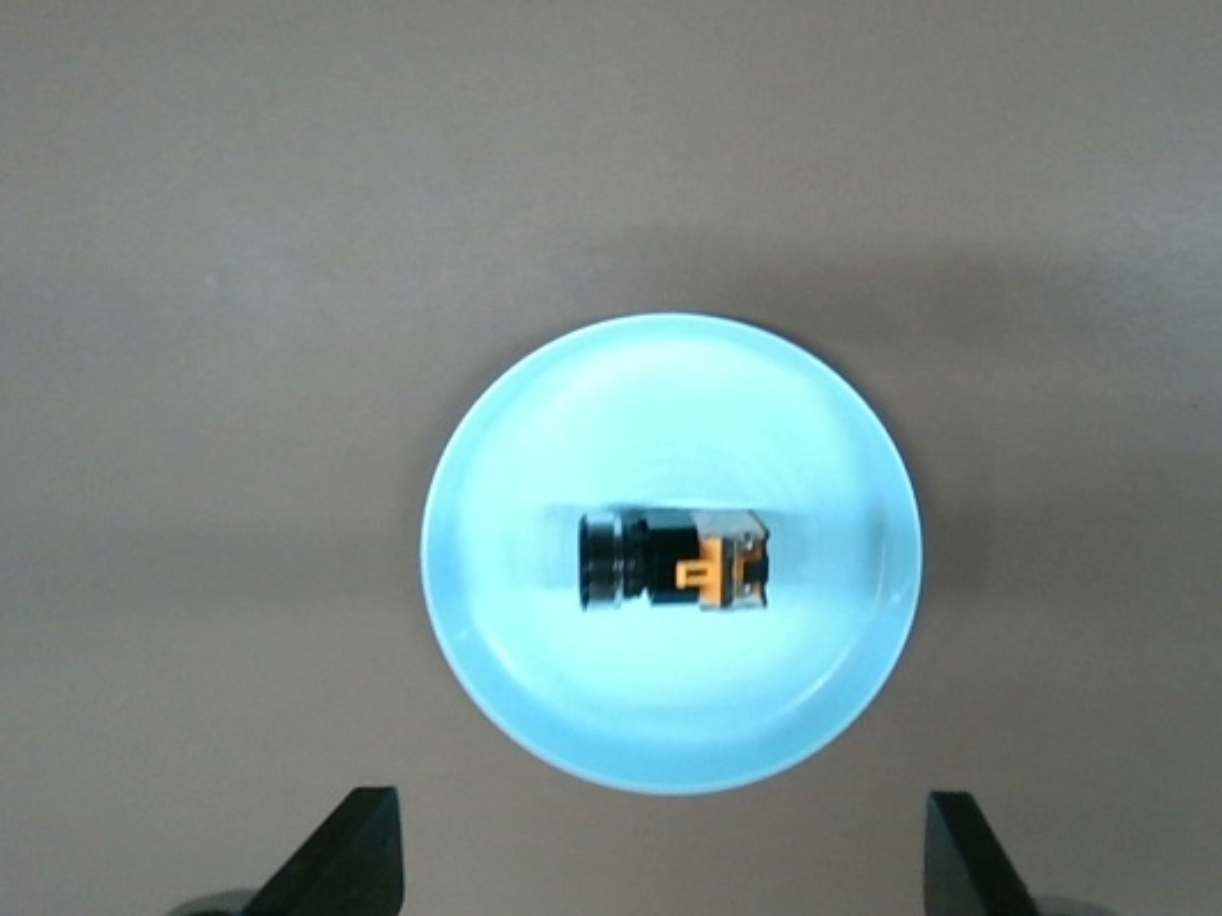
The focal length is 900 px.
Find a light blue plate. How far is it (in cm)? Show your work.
Position in the image: (636, 410)
Edges: (422, 554), (919, 554)
Size in pixels = 919 - 422 = 497 px
True size ≈ 18.4 cm
Distance from the camera = focal length * true size / size in pixels = 900 * 18.4 / 497 = 33.3 cm
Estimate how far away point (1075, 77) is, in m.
0.31
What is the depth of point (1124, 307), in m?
0.33
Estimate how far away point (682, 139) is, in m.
0.31
